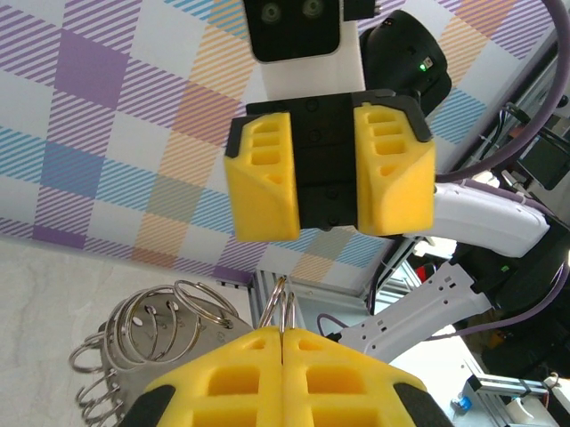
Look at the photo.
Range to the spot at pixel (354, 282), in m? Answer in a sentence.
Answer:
The camera sees the spot at pixel (354, 282) at a depth of 0.880 metres.
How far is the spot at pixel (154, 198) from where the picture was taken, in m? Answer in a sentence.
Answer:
The spot at pixel (154, 198) is at a depth of 0.649 metres.
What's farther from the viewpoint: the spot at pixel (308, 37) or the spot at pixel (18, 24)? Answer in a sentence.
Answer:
Measured from the camera, the farther of the spot at pixel (308, 37) and the spot at pixel (18, 24) is the spot at pixel (18, 24).
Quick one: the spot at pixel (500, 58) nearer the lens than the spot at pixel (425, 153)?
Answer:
No
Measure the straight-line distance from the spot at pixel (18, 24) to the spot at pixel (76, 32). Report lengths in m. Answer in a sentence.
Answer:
Between the spot at pixel (18, 24) and the spot at pixel (76, 32), the distance is 0.069 metres.
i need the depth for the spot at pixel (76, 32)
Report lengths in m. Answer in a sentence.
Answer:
The z-distance from the camera to the spot at pixel (76, 32) is 0.481 metres.
